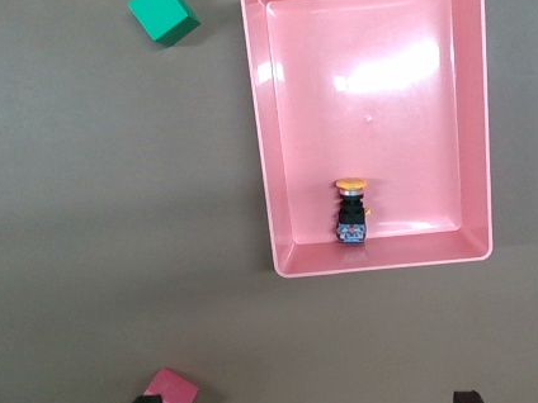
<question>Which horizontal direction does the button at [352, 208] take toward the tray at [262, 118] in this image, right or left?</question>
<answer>left</answer>
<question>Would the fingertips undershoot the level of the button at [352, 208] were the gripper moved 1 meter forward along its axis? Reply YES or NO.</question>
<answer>NO</answer>
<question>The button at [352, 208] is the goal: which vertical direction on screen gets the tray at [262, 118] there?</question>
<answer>down</answer>
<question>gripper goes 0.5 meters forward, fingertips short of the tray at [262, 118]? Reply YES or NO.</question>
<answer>NO</answer>
